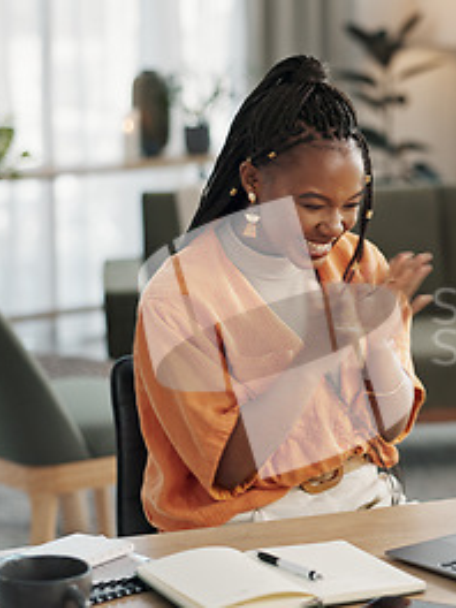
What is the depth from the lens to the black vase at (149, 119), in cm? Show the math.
Edge pixels: (151, 69), (151, 158)
Real span across the view ≈ 30.0 cm
Apparent span = 158 − 69 = 89 px
Focal length ≈ 1500 px
Depth = focal length × real span / apparent span = 1500 × 30.0 / 89 = 505.6 cm
